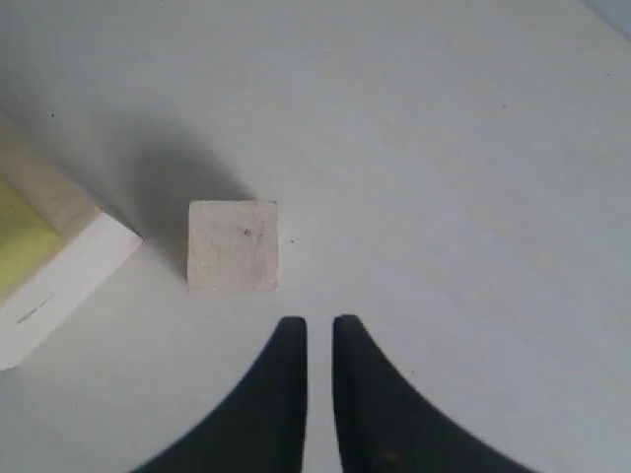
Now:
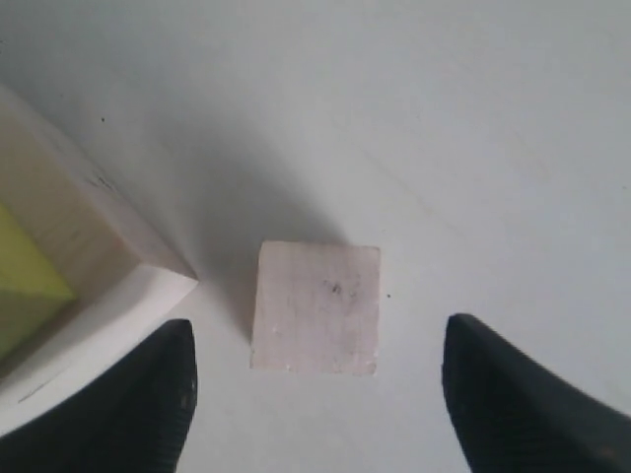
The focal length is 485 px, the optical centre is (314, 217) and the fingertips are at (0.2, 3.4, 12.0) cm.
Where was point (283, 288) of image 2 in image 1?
[208, 234]
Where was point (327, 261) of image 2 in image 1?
[239, 213]
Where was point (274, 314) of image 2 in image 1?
[202, 253]
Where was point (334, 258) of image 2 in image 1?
[244, 211]
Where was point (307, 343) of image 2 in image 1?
[228, 271]
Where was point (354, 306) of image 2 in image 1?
[260, 244]
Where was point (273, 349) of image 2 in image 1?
[203, 277]
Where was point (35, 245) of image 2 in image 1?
[29, 205]
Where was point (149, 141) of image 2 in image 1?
[92, 131]
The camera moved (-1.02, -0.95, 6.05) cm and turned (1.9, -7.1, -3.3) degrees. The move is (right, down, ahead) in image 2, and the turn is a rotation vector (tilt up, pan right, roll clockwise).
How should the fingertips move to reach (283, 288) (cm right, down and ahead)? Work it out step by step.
Match in image 1: (208, 234)
Lens distortion: small
Without the rotation = (208, 234) rotated by (-1.9, 7.1, 3.3) degrees = (268, 245)
Shift in y = 245 - 288 = -43 px
Pixels from centre = 245 - 217 = 28 px
Depth = (focal length * move down - pixels from centre * move ahead) / shift = (485 * (-0.95) - 28 * 6.05) / (-43) = (-460.75 - 169.4) / (-43) = -630.15 / (-43) = 14.7 cm
Right of the camera = (x - centre x) * depth / focal length = (283 - 314) * 14.7 / 485 = -0.9 cm
Down from the camera = (y - centre y) * depth / focal length = (288 - 217) * 14.7 / 485 = 2.2 cm
From the fingertips = (right, down, depth) - fingertips = (-0.9, 2.2, 14.7) - (0.2, 3.4, 12.0) = (-1.1, -1.2, 2.7) cm
If I closed now, would that point be between the fingertips? no
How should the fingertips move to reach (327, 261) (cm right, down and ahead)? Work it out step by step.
Match in image 1: (239, 213)
Lens distortion: small
Without the rotation = (239, 213) rotated by (-1.9, 7.1, 3.3) degrees = (300, 227)
Shift in y = 227 - 261 = -34 px
Pixels from centre = 227 - 217 = 10 px
Depth = (focal length * move down - pixels from centre * move ahead) / shift = (485 * (-0.95) - 10 * 6.05) / (-34) = (-460.75 - 60.5) / (-34) = -521.25 / (-34) = 15.3 cm
Right of the camera = (x - centre x) * depth / focal length = (327 - 314) * 15.3 / 485 = 0.4 cm
Down from the camera = (y - centre y) * depth / focal length = (261 - 217) * 15.3 / 485 = 1.4 cm
From the fingertips = (right, down, depth) - fingertips = (0.4, 1.4, 15.3) - (0.2, 3.4, 12.0) = (0.2, -2.0, 3.3) cm
If I closed now, would that point be between the fingertips? no
